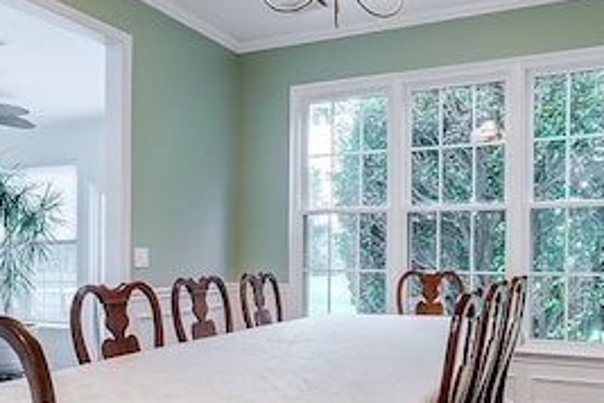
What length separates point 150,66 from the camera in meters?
4.11

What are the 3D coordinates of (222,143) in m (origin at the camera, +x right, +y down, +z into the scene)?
(-0.61, -0.42, 4.83)

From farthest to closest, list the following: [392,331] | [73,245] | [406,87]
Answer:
[73,245], [406,87], [392,331]

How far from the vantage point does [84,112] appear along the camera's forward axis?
7.23m

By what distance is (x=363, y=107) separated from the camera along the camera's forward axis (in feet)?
15.5

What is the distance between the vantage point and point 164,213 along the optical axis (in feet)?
13.6

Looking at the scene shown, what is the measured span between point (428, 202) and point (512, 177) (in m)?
0.58

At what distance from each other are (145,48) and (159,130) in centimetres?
51

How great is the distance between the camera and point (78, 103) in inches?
270

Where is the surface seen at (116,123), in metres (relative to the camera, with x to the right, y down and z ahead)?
(-1.13, -0.46, 3.83)

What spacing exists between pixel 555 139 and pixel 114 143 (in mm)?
2803

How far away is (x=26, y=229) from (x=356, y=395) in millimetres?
5851

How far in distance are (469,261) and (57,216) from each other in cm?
506

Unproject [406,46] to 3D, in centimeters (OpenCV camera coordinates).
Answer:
(74, -108, 454)

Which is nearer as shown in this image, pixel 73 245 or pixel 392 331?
pixel 392 331

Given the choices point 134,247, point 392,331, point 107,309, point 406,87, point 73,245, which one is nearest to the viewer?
point 107,309

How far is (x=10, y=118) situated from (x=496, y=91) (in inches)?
161

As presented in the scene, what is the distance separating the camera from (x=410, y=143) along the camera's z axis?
4.52 meters

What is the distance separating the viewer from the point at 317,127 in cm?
488

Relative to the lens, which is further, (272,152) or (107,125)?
(272,152)

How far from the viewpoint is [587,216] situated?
13.1ft

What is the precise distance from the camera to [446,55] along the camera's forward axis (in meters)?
4.40

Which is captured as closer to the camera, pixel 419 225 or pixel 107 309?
pixel 107 309
